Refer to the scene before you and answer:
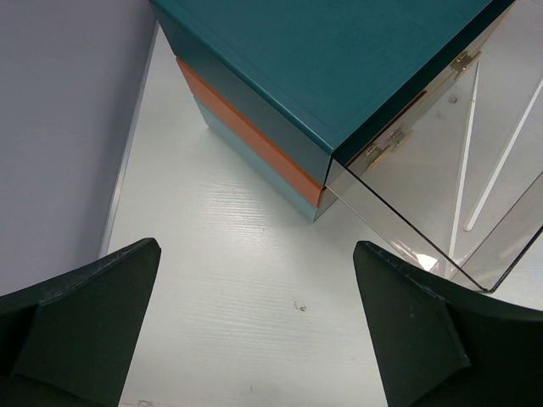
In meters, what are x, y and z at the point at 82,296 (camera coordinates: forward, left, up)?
(0.089, 0.050, -0.024)

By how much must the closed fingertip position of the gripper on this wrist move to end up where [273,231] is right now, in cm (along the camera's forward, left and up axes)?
(31.8, -1.3, -1.5)

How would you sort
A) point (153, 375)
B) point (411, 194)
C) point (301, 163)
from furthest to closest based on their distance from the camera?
point (411, 194) > point (153, 375) > point (301, 163)

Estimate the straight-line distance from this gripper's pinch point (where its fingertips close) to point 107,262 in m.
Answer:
0.06

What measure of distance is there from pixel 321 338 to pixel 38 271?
0.36m

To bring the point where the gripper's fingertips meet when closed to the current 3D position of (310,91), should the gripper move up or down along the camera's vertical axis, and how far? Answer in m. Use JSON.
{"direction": "up", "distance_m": 0.108}

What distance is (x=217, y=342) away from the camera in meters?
0.43

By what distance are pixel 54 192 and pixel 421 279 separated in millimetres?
461

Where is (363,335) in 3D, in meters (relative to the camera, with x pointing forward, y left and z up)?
(0.419, -0.121, -0.160)

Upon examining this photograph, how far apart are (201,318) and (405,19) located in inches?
15.80

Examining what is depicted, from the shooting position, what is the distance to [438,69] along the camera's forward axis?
1.004ft

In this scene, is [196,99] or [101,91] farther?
[101,91]

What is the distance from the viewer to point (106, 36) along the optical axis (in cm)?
50.6

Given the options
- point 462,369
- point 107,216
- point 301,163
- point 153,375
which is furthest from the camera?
point 107,216

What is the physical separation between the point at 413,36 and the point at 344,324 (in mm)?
329

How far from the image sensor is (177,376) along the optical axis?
42.2 centimetres

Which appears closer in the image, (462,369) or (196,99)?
(462,369)

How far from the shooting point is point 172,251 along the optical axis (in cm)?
47.1

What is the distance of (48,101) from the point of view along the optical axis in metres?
0.41

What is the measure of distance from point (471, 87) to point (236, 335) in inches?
19.94

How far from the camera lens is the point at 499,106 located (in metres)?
0.49

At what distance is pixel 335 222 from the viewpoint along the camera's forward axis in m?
0.46

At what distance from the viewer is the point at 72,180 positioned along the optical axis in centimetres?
45.5

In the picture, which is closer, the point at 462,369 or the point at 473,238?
the point at 462,369

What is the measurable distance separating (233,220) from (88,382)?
15.17 inches

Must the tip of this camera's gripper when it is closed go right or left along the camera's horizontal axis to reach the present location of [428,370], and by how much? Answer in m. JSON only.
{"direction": "right", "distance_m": 0.046}

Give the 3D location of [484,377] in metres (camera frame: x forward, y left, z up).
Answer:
(0.064, -0.042, -0.033)
